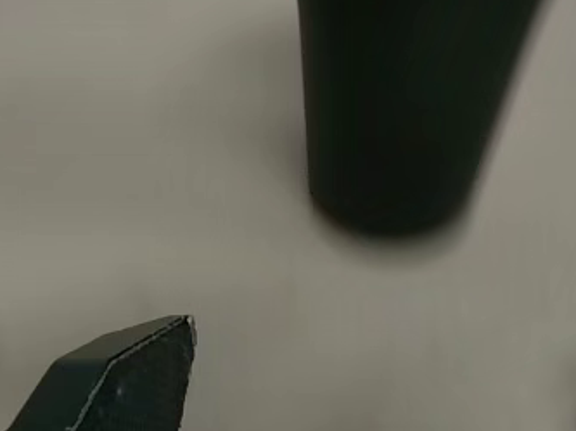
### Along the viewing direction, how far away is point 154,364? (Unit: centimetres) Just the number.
8.7

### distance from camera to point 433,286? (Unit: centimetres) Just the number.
22.5

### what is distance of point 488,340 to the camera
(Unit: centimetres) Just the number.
21.0

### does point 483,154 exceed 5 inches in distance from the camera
Yes.

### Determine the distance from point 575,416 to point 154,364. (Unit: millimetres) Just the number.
151

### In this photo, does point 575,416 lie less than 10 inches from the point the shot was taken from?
Yes.

